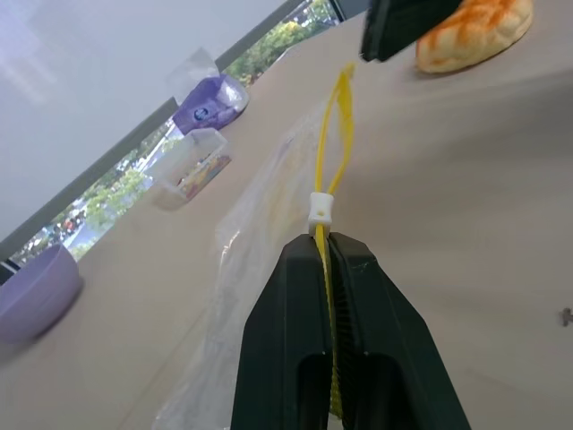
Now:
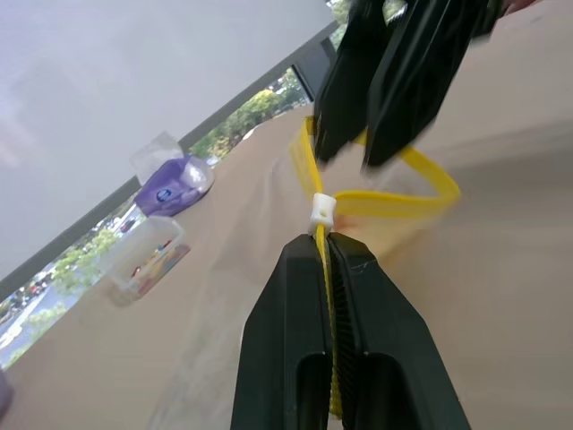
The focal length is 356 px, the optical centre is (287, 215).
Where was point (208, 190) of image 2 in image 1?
[243, 109]
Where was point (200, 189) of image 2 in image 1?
[236, 108]
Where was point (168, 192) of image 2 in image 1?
[205, 110]
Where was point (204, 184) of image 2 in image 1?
[240, 103]
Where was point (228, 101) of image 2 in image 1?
[255, 31]
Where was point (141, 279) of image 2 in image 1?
[187, 187]
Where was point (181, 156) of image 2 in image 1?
[217, 75]
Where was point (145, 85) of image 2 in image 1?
[171, 11]
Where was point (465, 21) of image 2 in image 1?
out of view
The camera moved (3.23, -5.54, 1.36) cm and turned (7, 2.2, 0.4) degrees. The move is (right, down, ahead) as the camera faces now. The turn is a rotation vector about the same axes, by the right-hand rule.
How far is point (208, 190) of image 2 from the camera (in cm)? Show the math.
Match in image 1: (243, 109)
Lens distortion: small
Corrected for the turn = (243, 109) rotated by (-7, -2.2, -0.4) degrees = (230, 155)
Shift in y = 155 − 190 = -35 px
Pixels from centre = 155 − 215 = -60 px
Depth = (focal length × move down − pixels from centre × move ahead) ÷ shift = (356 × (-5.54) − (-60) × 1.36) ÷ (-35) = (-1972.24 − (-81.6)) ÷ (-35) = -1890.64 ÷ (-35) = 54.0 cm
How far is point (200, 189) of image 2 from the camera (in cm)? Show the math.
Match in image 1: (236, 108)
Lens distortion: small
Corrected for the turn = (236, 108) rotated by (-7, -2.2, -0.4) degrees = (223, 154)
Shift in y = 154 − 189 = -35 px
Pixels from centre = 154 − 215 = -61 px
Depth = (focal length × move down − pixels from centre × move ahead) ÷ shift = (356 × (-5.54) − (-61) × 1.36) ÷ (-35) = (-1972.24 − (-82.96)) ÷ (-35) = -1889.28 ÷ (-35) = 54.0 cm
